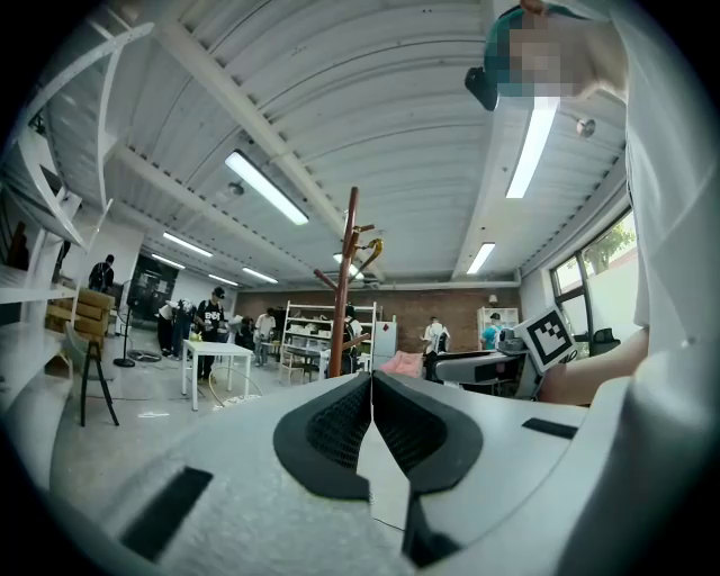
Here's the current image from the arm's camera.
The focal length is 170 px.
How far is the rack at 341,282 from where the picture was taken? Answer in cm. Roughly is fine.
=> 50 cm
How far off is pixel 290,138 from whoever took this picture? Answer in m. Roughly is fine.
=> 1.26 m
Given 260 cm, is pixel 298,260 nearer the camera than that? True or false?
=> false
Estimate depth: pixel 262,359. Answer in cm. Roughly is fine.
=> 370 cm
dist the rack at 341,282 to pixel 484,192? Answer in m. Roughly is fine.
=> 2.06 m
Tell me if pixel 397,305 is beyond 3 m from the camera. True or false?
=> true
